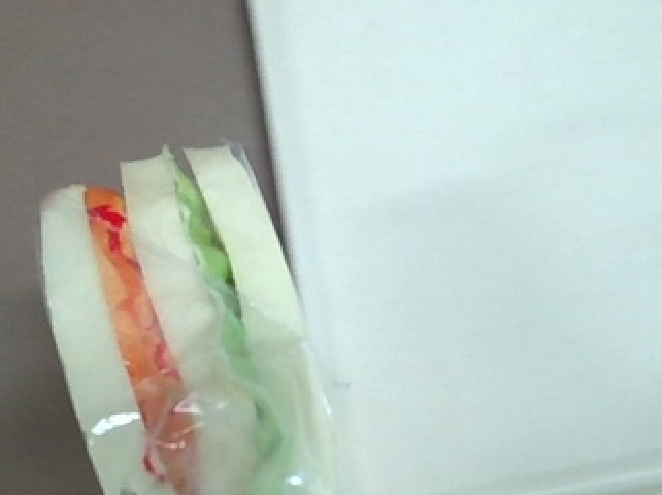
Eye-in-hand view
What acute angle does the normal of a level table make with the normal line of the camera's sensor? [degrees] 7
